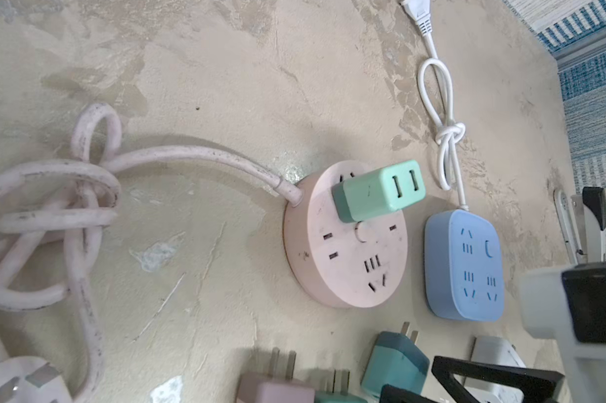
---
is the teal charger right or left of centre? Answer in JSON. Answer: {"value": "right"}
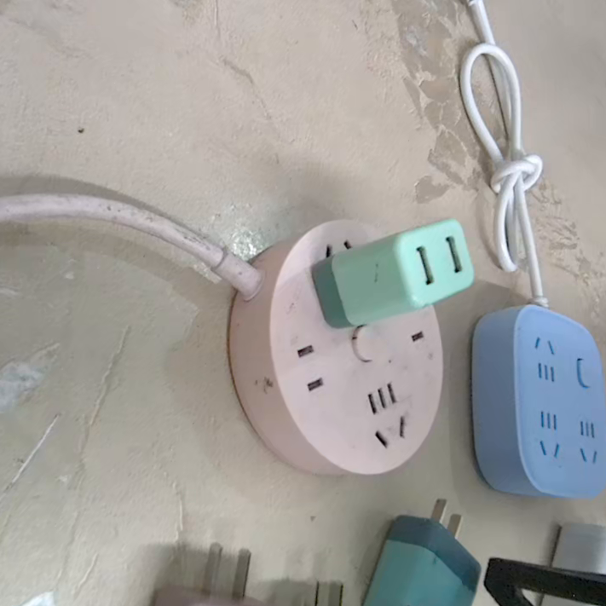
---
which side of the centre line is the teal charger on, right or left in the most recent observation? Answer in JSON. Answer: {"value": "right"}
